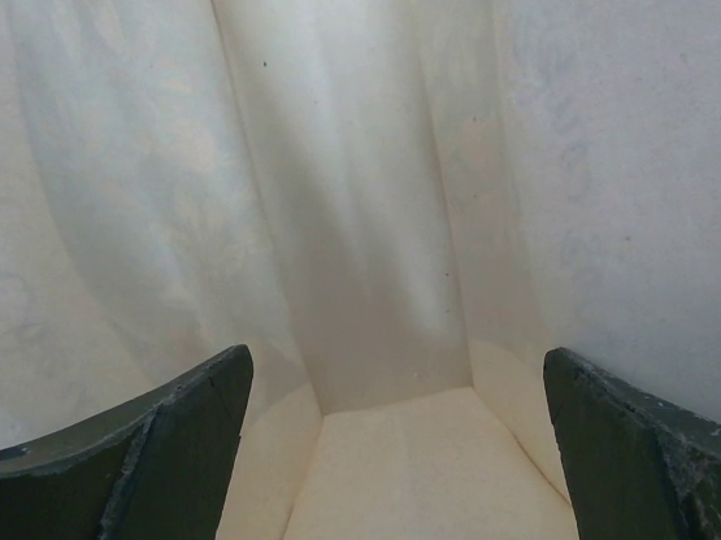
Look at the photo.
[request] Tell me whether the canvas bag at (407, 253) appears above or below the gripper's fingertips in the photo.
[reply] Above.
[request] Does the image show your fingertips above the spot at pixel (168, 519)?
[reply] Yes.
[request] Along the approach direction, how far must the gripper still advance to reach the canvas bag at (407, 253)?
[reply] Approximately 126 mm.
